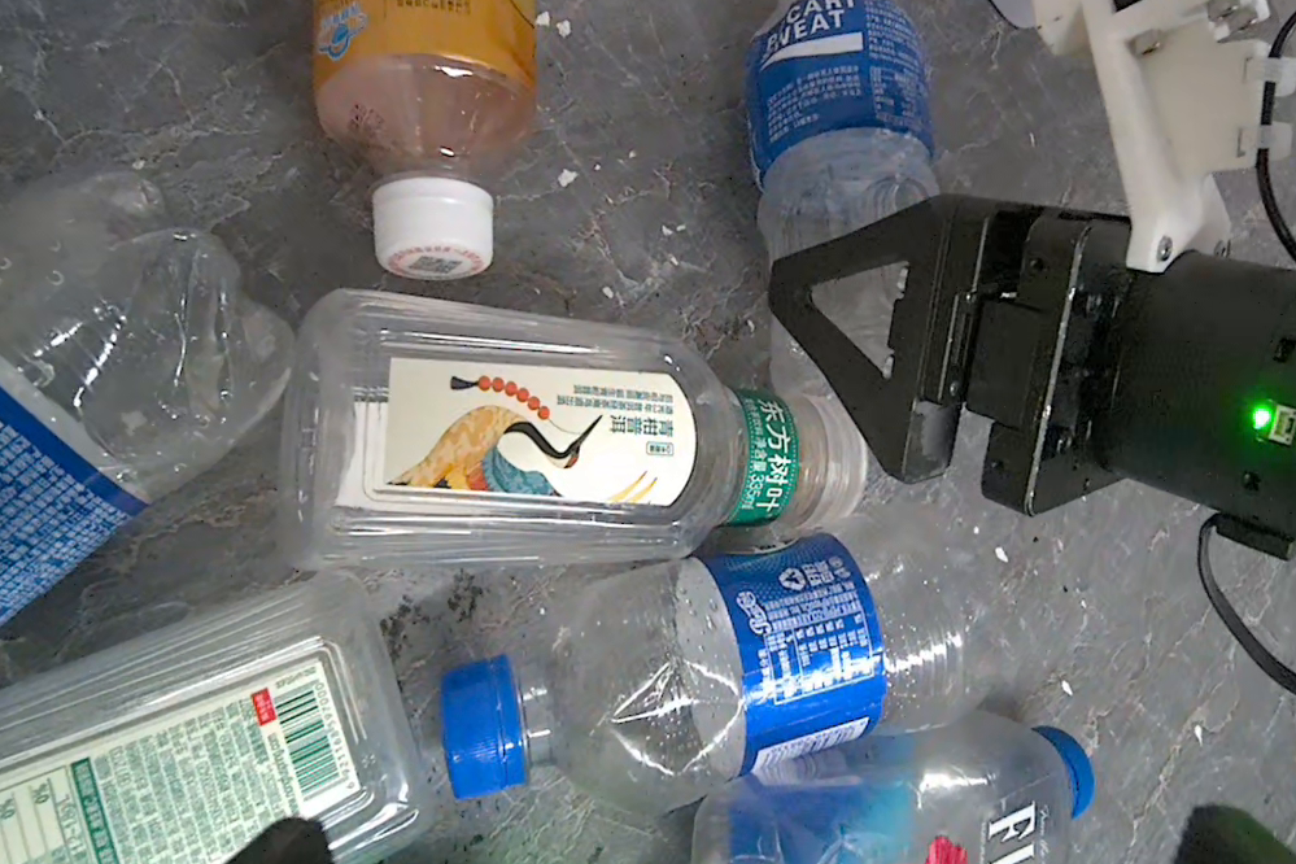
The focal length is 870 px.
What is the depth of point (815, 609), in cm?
23.5
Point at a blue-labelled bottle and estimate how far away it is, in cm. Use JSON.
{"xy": [712, 667], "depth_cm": 22.1}
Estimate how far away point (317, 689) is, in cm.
17.6
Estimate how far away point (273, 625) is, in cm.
17.8
